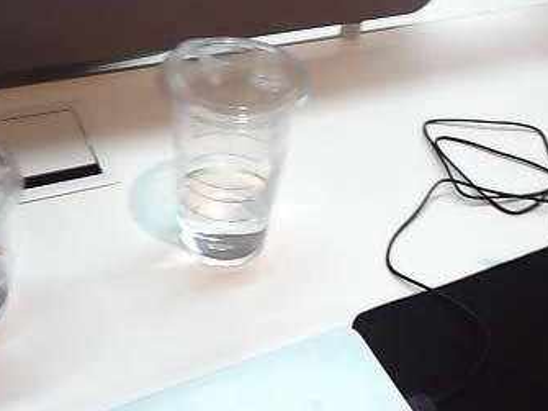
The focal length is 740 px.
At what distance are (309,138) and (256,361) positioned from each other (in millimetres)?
263

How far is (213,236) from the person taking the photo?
1.724ft

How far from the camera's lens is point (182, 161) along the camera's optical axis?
1.605ft

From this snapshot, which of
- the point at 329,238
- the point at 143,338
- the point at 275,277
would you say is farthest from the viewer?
the point at 329,238

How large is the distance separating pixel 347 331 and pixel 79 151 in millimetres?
281

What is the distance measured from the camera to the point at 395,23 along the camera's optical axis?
2.788 feet

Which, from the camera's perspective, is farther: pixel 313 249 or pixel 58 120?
pixel 58 120

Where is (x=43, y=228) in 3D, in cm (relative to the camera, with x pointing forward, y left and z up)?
(55.2, 17.0, -1.7)

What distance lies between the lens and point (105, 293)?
20.21 inches

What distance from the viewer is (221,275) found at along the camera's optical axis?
53.6 centimetres

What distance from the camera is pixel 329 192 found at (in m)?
0.616

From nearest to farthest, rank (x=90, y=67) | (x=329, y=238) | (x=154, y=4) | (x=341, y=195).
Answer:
(x=329, y=238), (x=341, y=195), (x=154, y=4), (x=90, y=67)

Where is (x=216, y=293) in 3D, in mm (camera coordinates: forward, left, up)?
(524, 40, -62)

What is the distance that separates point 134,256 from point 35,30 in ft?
0.773

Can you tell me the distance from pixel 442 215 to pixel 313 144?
132 millimetres

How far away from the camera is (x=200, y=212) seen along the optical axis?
1.679ft

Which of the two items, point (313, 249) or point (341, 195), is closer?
point (313, 249)

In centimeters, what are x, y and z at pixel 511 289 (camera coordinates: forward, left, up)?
(55.1, -17.5, -6.2)

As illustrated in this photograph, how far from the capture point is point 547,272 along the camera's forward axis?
0.566 m

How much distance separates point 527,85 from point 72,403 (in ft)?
1.844

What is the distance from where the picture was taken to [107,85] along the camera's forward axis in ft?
2.280

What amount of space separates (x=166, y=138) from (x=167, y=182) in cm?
6.0

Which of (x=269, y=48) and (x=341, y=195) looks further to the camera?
(x=341, y=195)
